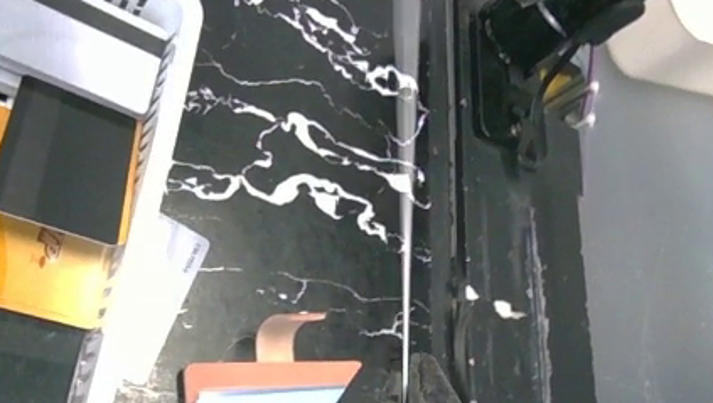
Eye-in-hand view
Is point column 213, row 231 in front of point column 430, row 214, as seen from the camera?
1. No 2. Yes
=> 2
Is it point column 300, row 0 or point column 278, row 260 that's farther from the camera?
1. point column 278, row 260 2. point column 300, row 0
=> 2
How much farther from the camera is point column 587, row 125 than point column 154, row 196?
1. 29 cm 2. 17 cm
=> 1
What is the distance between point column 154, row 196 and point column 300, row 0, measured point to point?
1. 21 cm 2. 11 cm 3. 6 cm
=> 1
